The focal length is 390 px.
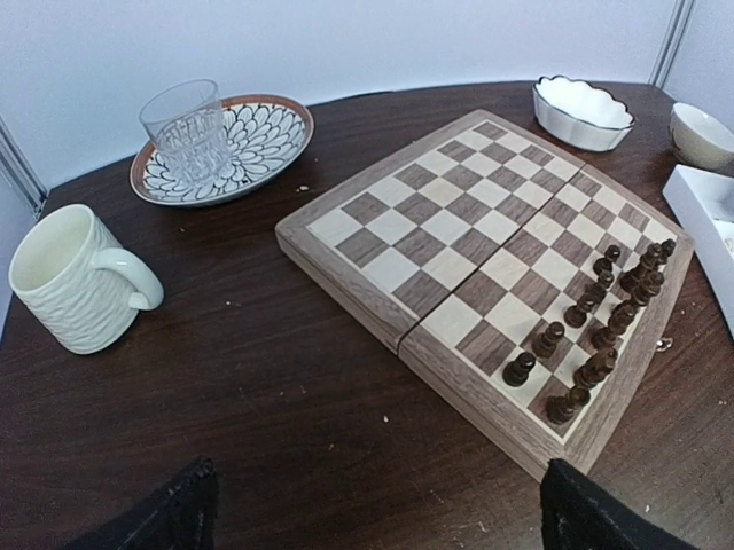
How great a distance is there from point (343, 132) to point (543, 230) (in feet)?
0.846

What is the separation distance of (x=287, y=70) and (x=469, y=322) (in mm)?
413

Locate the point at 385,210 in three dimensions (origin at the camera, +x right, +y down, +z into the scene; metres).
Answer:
(0.007, -0.063, 0.312)

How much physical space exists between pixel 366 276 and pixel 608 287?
0.602ft

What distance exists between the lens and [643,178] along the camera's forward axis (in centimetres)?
38.7

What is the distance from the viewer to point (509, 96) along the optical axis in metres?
0.491

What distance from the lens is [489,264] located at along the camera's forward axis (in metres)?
0.277

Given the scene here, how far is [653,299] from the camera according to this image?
25.6 cm

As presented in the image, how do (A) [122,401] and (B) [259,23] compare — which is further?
(B) [259,23]

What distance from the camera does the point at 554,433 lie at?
0.203 m

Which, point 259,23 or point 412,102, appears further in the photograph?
point 412,102

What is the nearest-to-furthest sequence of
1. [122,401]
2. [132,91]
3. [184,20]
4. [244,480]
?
[244,480]
[122,401]
[184,20]
[132,91]

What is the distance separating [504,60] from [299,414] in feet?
1.929

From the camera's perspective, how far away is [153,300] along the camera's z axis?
25.9cm

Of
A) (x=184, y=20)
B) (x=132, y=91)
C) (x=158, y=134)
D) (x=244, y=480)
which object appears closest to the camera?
(x=244, y=480)

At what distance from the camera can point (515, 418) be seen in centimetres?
20.9

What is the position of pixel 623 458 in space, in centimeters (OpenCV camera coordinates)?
(16.8, 11.8, 21.0)

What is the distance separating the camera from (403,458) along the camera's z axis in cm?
22.2

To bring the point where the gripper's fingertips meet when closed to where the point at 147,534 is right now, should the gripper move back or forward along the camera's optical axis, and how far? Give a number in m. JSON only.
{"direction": "back", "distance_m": 0.036}

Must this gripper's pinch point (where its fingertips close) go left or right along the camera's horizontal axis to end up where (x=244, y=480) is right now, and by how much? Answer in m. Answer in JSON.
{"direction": "left", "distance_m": 0.084}

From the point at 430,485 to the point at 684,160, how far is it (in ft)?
1.751

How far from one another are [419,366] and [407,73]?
45.0 centimetres

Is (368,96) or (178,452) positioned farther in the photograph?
(368,96)

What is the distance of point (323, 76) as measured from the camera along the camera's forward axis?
0.475 m

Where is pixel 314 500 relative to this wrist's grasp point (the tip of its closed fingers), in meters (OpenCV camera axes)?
(-0.039, 0.075, 0.113)

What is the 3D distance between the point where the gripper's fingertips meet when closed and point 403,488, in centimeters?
13.6

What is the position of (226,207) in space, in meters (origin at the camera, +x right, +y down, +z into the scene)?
(-0.149, -0.078, 0.357)
